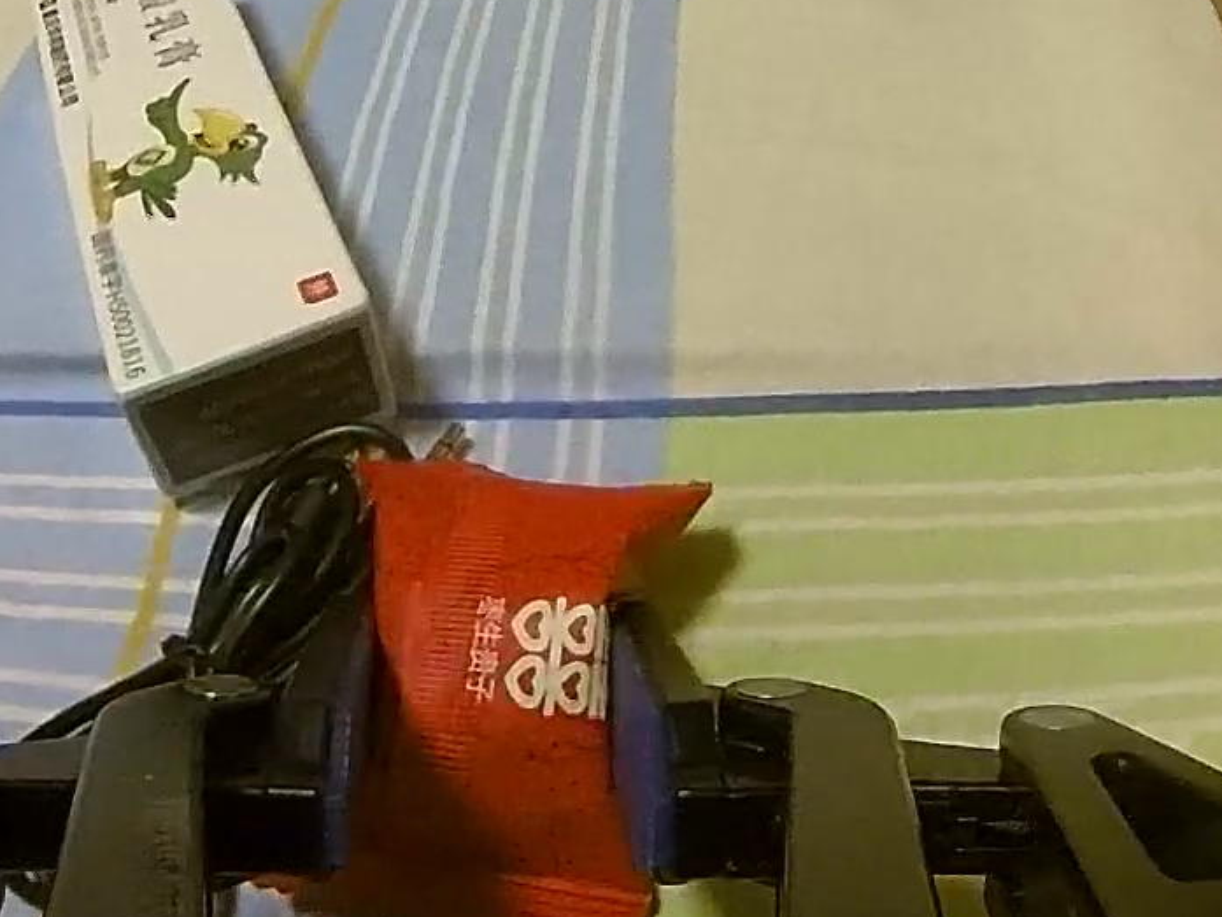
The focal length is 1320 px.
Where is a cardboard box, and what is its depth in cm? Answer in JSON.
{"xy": [232, 311], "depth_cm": 18.0}
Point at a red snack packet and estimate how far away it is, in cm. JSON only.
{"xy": [486, 809], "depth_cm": 12.7}
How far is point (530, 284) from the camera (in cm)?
21.2
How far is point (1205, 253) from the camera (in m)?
0.198
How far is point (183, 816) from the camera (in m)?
0.076
